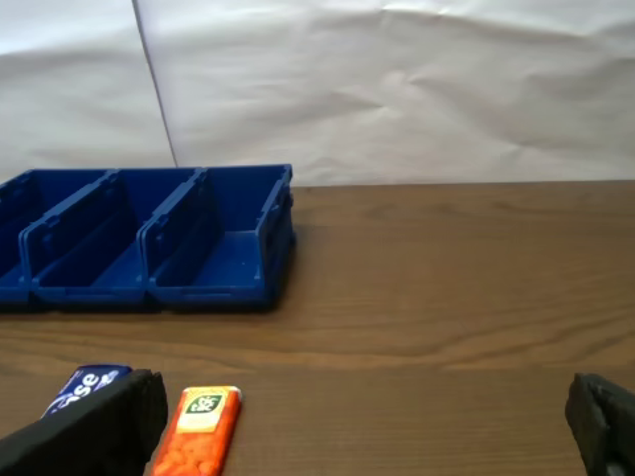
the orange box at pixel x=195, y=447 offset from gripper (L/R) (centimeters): left: 10.4
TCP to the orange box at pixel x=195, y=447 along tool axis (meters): 0.088
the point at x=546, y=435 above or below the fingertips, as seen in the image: below
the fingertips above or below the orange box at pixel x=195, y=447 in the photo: above
